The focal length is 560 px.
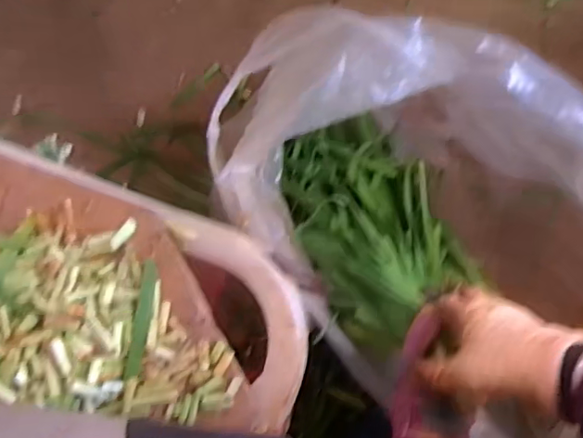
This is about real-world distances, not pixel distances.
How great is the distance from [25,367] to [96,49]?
0.571 m

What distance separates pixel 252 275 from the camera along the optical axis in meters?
0.376

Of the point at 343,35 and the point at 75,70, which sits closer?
the point at 343,35

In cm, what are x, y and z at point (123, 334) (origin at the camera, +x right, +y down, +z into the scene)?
(-10.4, 7.4, 36.9)

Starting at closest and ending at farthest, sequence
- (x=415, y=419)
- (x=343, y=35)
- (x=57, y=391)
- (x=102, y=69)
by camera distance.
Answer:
(x=57, y=391), (x=415, y=419), (x=343, y=35), (x=102, y=69)

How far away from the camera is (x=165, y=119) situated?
0.816 metres

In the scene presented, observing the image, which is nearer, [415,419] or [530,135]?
[415,419]

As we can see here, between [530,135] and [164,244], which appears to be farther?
[530,135]

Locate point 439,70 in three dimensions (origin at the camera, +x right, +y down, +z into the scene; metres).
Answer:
(0.138, -0.136, 0.510)

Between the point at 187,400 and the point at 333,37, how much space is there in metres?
0.346

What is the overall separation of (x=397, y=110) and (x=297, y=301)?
1.296 ft

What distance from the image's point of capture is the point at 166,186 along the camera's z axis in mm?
758

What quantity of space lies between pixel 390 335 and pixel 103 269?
0.255 metres

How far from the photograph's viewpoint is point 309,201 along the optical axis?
599mm

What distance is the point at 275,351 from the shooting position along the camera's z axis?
0.375m

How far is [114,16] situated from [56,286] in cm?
56.0

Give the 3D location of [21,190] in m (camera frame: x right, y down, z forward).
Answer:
(-0.183, -0.018, 0.416)

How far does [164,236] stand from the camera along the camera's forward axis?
387 millimetres

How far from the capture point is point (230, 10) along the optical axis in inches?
31.26

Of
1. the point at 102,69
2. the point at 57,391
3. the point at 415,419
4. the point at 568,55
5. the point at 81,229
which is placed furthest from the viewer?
the point at 102,69

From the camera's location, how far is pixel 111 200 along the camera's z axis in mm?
395

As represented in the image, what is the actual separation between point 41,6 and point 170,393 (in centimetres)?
69.1

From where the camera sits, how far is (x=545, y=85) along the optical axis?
47.8 cm
